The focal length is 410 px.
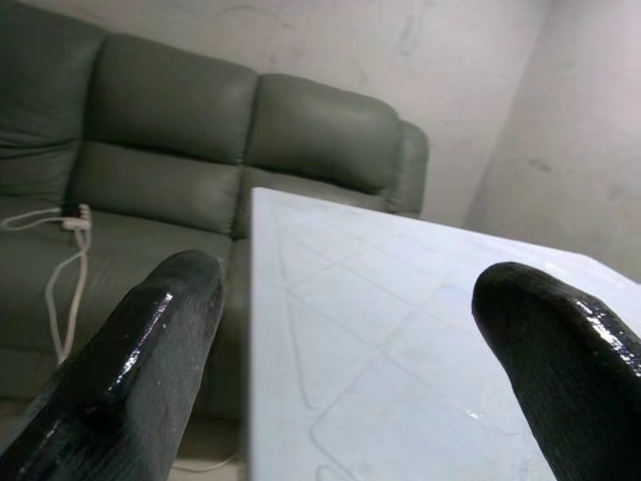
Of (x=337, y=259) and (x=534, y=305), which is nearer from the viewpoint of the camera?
(x=534, y=305)

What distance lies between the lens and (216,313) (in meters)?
0.097

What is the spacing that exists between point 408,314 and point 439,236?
0.362 metres

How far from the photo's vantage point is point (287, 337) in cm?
31.2

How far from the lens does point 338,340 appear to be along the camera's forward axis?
328 mm

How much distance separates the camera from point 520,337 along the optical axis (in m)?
0.084

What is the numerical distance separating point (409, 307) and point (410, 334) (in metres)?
0.057

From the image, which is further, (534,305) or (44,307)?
(44,307)

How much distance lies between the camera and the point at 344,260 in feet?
1.655

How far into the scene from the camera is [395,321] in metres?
0.385

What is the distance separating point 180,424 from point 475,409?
26.6 cm

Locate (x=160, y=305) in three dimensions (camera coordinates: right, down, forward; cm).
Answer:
(-2.8, 1.1, 7.0)

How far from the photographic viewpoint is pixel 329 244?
54.8cm

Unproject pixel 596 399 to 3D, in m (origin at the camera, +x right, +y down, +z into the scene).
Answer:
(0.043, 0.025, 0.064)

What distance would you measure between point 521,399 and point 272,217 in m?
0.526

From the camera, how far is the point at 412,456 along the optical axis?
0.232 meters

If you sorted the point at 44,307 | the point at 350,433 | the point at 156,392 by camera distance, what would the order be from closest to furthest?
the point at 156,392 < the point at 350,433 < the point at 44,307

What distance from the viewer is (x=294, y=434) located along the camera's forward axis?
0.225 m

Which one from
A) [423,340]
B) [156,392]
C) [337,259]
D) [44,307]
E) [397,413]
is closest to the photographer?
[156,392]

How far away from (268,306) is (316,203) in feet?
1.313

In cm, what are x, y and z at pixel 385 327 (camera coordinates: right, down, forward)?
(5.5, 7.8, 36.9)

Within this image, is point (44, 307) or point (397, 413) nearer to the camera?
point (397, 413)

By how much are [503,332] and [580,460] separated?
0.093ft
